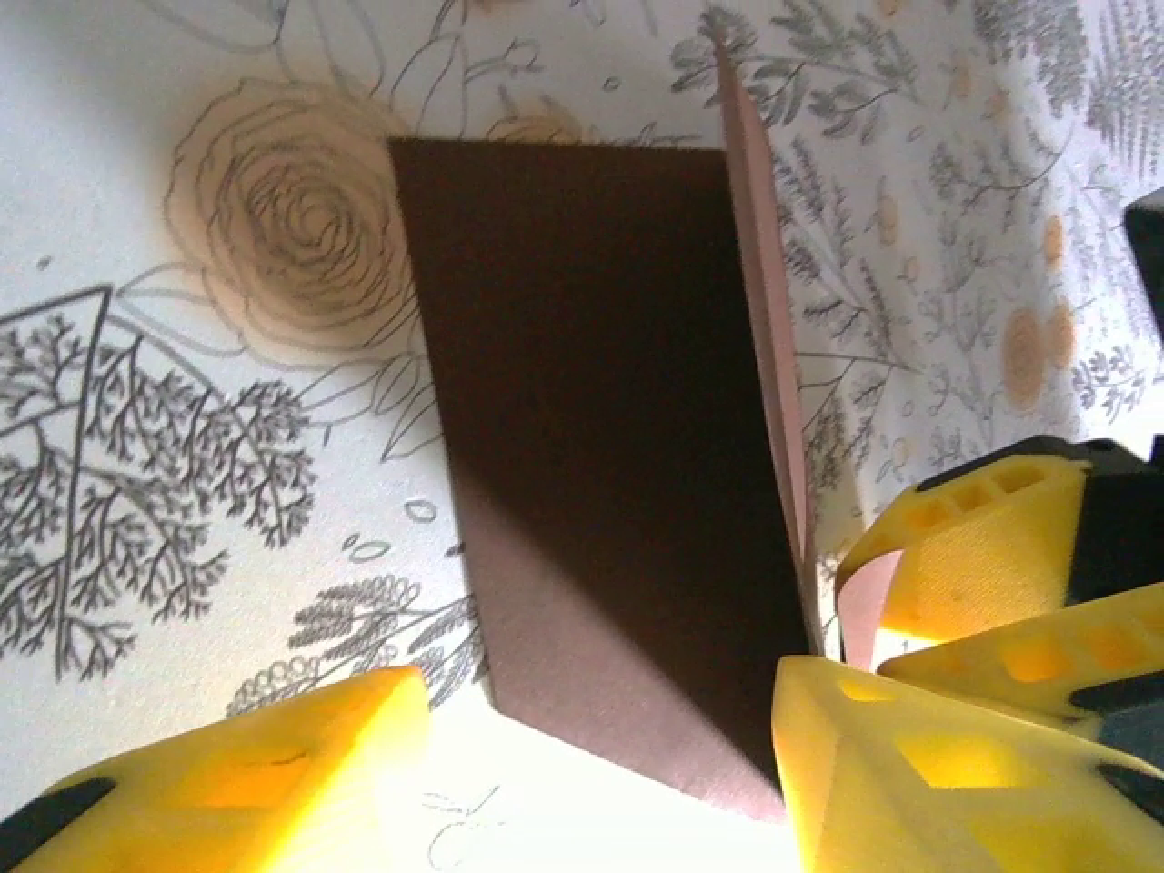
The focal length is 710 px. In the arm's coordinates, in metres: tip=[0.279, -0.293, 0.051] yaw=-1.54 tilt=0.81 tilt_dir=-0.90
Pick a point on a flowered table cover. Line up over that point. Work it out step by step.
Flowered table cover: pixel (228, 526)
Where the gripper would land: (467, 641)
Error right in the picture ≈ -0.037 m
Error up in the picture ≈ 0.023 m
Picture right, in the arm's axes = (cos(yaw), sin(yaw)) = (cos(-1.54), sin(-1.54)) = (0.031, -1.000)
Picture up, in the arm's axes = (-sin(yaw), cos(yaw)) = (1.000, 0.031)
Move = error right × picture right + error up × picture up = -0.037 × (0.031, -1.000) + 0.023 × (1.000, 0.031) = (0.022, 0.038) m
Target = tip + move = (0.279, -0.293) + (0.022, 0.038) = (0.301, -0.255) m
Length of the move = √(0.022² + 0.038²) = 0.044 m
Lined up to begin with (within 0.02 m)? 0.044 ≥ 0.02, so no
